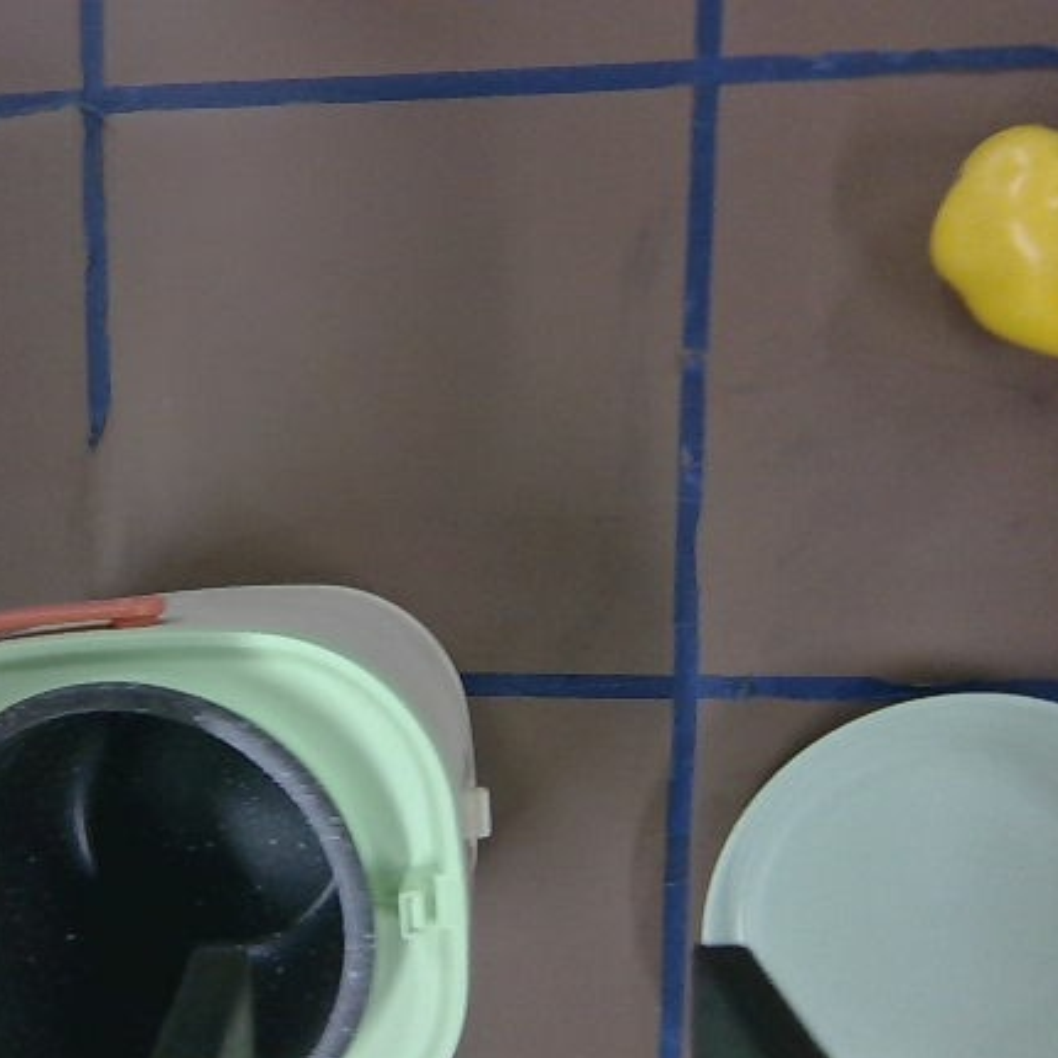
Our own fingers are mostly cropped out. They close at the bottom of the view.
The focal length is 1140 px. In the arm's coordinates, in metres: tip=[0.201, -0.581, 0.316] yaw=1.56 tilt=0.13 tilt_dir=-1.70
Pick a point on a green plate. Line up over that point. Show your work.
Green plate: at (946, 879)
Going straight down, the gripper lands at: (510, 670)
Offset right in the image ≈ 0.174 m
Offset up in the image ≈ -0.086 m
Image right, in the arm's axes = (cos(yaw), sin(yaw)) = (cos(1.56), sin(1.56)) = (0.011, 1.000)
Image up, in the arm's axes = (-sin(yaw), cos(yaw)) = (-1.000, 0.011)
Move = offset right × image right + offset up × image up = 0.174 × (0.011, 1.000) + (-0.086) × (-1.000, 0.011) = (0.088, 0.173) m
New position = tip + move = (0.201, -0.581) + (0.088, 0.173) = (0.289, -0.408) m
Distance to move = √(0.088² + 0.173²) = 0.194 m
Lined up to begin with (within 0.02 m)? 0.194 ≥ 0.02, so no
